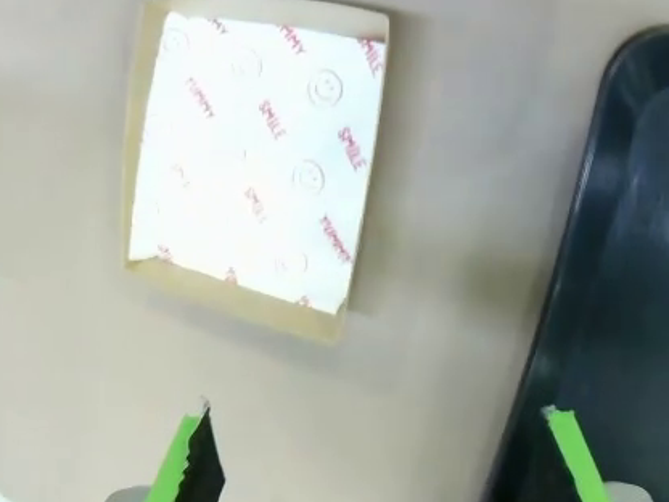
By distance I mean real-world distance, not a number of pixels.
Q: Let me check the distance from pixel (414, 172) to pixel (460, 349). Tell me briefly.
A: ~8.6 centimetres
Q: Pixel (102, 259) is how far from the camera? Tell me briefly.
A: That's 34.8 centimetres.
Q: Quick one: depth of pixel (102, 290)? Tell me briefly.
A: The depth is 35.4 centimetres.
